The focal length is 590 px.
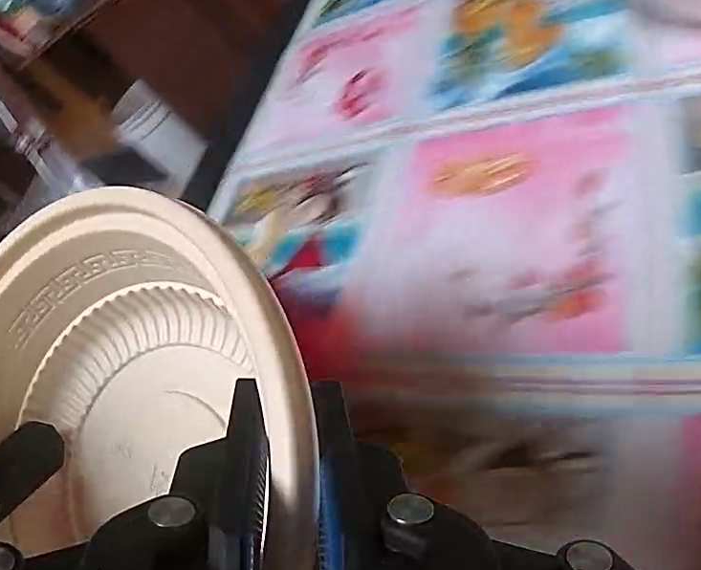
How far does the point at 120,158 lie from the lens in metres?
2.171

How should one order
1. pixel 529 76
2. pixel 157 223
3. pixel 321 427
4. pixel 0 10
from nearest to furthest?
pixel 321 427 < pixel 157 223 < pixel 529 76 < pixel 0 10

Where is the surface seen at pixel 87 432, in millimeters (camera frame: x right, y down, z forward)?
(-87, 51, 180)

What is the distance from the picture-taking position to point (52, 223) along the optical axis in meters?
0.160

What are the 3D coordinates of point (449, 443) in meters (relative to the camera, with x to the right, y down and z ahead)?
(0.040, 0.062, 0.223)

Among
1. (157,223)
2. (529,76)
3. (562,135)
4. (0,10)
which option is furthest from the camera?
(0,10)

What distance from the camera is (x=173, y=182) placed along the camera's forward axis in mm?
2097

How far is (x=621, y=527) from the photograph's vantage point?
170 mm

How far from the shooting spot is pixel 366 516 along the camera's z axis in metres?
0.082

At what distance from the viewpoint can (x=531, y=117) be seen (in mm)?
286

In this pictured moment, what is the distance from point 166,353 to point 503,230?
16.0cm

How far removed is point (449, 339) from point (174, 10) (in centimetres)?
144.7

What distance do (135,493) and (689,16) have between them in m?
0.321

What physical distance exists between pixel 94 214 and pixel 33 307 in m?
0.042

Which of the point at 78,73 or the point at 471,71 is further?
the point at 78,73

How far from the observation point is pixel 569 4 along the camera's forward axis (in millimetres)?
313

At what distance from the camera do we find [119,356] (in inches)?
7.21

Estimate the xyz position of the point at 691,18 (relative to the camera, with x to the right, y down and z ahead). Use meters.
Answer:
(0.180, -0.130, 0.243)

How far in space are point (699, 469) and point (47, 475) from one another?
21.2cm

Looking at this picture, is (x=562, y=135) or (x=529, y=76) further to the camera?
(x=529, y=76)

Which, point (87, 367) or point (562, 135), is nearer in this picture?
point (87, 367)

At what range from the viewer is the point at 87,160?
224.2cm
